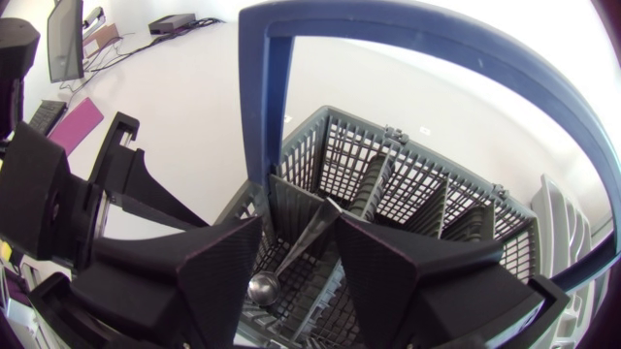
(1) The point at (x=168, y=209) is how far from the camera? Report lengths in centimeters. A rough figure will do. Format: JSON
Solution: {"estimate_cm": 11}
(2) Is it the case that the point at (x=188, y=62) is closer to the camera than the point at (x=398, y=150)? Format: JSON
Solution: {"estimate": false}
(3) The point at (x=457, y=79) further away than the point at (x=349, y=122)? Format: JSON
Solution: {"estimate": true}
(4) Which sits closer to the camera, the point at (x=370, y=84) or the point at (x=341, y=129), in this frame? Format: JSON
Solution: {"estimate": "point at (x=341, y=129)"}
(5) Checking: how far is the point at (x=398, y=150) from the point at (x=188, y=62)? Report lengths in centimeters. A rough figure will do. Format: JSON
Solution: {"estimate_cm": 54}
